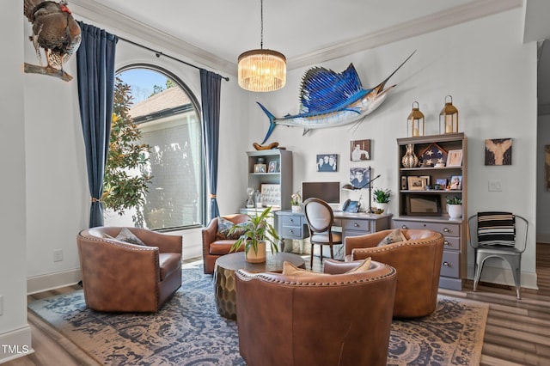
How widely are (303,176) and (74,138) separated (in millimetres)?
3382

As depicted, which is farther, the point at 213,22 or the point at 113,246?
the point at 213,22

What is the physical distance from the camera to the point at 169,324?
2.68m

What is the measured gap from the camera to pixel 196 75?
525cm

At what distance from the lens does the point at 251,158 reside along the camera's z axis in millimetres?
5977

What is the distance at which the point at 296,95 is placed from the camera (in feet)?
18.3

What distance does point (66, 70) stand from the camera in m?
3.64

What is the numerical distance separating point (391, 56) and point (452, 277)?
3085mm

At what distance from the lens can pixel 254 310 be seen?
1721 mm

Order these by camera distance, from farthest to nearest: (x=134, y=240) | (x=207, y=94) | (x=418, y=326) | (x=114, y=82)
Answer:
1. (x=207, y=94)
2. (x=114, y=82)
3. (x=134, y=240)
4. (x=418, y=326)

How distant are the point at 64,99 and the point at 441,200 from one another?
4786 mm

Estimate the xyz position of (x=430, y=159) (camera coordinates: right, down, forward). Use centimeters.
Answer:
(204, -31, 415)

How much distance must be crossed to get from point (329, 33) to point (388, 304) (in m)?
4.07

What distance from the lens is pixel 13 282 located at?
2.17 m

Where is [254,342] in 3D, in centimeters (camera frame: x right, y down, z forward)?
(-11, 88, 175)

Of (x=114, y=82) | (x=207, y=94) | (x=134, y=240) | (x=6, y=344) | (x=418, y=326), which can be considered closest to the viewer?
(x=6, y=344)

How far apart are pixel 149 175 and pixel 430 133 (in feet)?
13.1

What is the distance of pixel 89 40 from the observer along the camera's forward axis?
3766 millimetres

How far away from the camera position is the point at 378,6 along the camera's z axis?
12.7 ft

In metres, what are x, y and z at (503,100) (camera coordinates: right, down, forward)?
(2.72, -0.98, 3.77)

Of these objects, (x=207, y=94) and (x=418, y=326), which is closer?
(x=418, y=326)

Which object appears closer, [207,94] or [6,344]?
[6,344]

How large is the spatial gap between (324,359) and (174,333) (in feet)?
4.73
